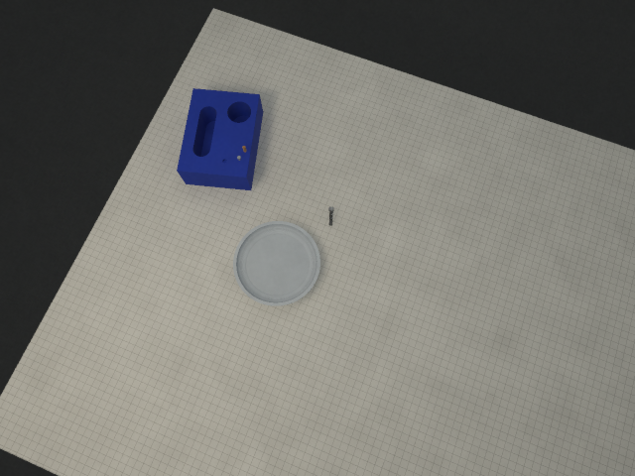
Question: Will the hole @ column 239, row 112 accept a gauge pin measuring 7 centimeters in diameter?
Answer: No.

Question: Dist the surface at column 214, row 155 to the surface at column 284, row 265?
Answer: Roughly 20 centimeters.

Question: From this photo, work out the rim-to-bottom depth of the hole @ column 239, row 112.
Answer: Roughly 4 centimeters.

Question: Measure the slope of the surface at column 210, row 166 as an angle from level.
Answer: Roughly 0°.

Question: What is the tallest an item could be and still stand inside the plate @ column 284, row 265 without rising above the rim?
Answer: Roughly 1 centimeter.

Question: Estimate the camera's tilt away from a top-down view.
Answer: Roughly 16°.

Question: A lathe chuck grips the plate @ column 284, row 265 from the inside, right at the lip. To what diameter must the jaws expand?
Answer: Roughly 13 centimeters.

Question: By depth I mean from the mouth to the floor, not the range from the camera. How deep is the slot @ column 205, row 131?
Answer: Roughly 5 centimeters.

